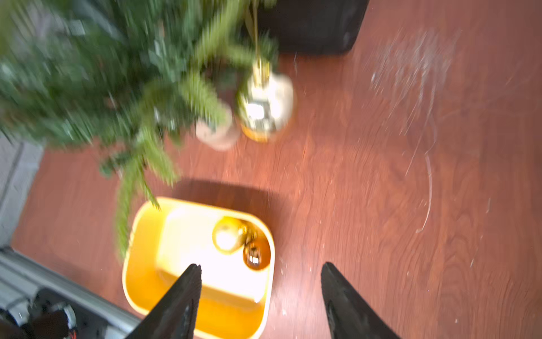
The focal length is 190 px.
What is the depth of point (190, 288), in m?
0.082
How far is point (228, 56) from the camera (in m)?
0.146
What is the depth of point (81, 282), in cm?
40.5
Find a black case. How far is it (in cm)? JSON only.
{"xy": [313, 26], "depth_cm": 29.6}
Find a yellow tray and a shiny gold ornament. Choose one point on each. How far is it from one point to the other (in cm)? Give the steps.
Yellow tray: pixel (172, 233), depth ≈ 37.0 cm
Shiny gold ornament: pixel (230, 231), depth ≈ 29.6 cm
Offset in the image plane ≈ 12.8 cm
Depth offset = 37.0 - 29.6 = 7.4 cm
Distance = sqrt(offset in the image plane^2 + depth offset^2) = sqrt(12.8^2 + 7.4^2) = 14.8 cm
